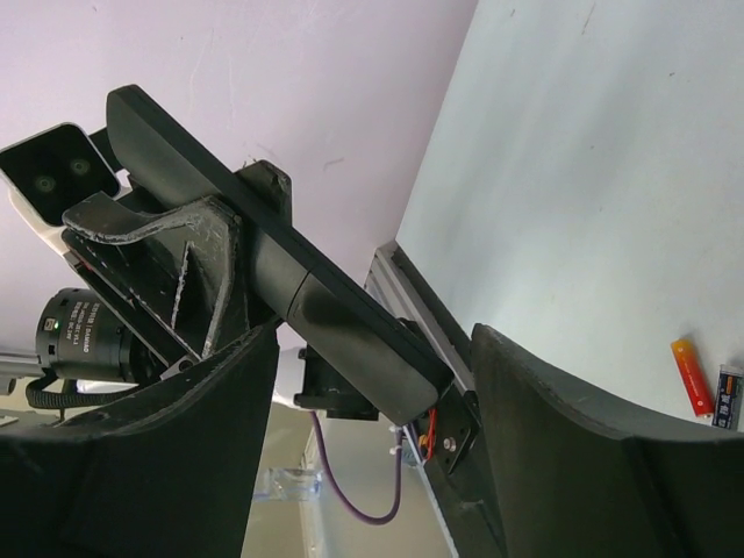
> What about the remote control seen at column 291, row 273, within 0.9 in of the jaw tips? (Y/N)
N.
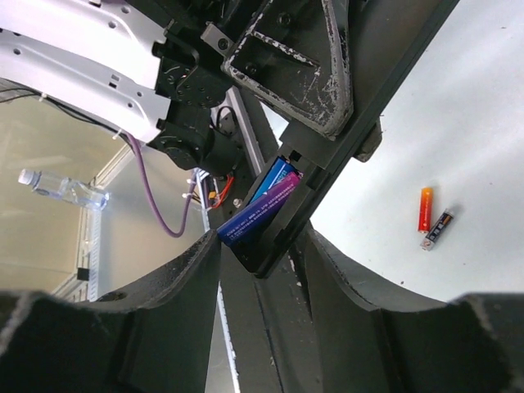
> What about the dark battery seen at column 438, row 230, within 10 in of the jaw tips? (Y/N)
Y.
